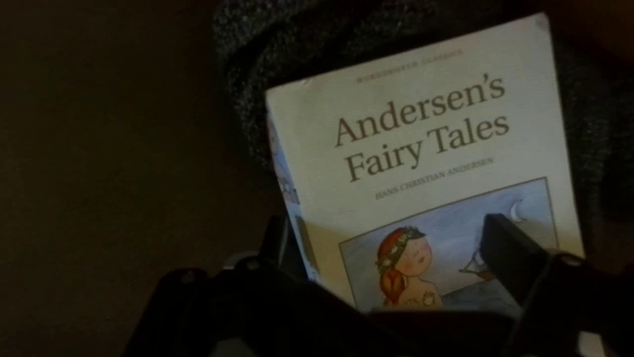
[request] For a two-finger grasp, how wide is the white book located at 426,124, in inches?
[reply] About 5.3 inches
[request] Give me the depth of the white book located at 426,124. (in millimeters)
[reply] About 163 millimeters
